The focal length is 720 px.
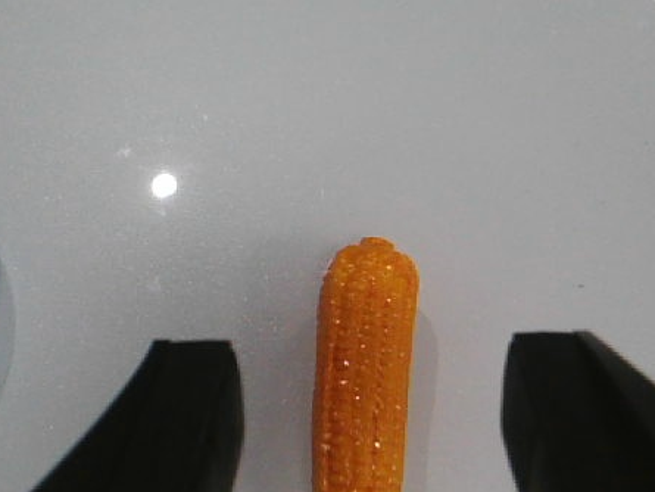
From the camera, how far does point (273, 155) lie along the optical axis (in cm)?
40.1

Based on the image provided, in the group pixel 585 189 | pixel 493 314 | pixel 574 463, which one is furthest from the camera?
pixel 585 189

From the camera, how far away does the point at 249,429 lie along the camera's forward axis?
343mm

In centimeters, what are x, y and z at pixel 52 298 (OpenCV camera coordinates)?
(-13.5, 2.5, 36.8)

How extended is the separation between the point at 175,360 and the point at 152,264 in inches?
10.86

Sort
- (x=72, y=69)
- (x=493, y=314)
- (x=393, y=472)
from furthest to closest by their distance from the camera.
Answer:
(x=72, y=69) → (x=493, y=314) → (x=393, y=472)

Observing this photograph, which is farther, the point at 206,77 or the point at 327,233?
the point at 206,77

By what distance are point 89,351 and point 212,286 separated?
64 mm

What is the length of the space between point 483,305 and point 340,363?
9.3 centimetres

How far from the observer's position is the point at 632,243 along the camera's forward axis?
15.00 inches

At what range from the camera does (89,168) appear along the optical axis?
0.40 meters

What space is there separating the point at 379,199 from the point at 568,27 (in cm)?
17.3

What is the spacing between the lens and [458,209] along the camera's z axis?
38.9 cm

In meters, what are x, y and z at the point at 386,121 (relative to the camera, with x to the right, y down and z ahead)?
(0.034, -0.071, 0.411)

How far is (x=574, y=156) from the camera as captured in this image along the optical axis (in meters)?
0.40

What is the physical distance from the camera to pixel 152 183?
1.293ft

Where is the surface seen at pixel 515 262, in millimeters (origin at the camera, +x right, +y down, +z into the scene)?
(98, 9, 376)

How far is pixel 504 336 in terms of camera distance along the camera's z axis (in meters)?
0.36

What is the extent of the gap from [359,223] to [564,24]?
190mm

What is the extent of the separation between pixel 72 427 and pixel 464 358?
7.27 inches

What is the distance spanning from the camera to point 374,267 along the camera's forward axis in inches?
12.94

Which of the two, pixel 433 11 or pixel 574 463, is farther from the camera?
pixel 433 11

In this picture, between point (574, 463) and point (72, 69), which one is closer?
point (574, 463)
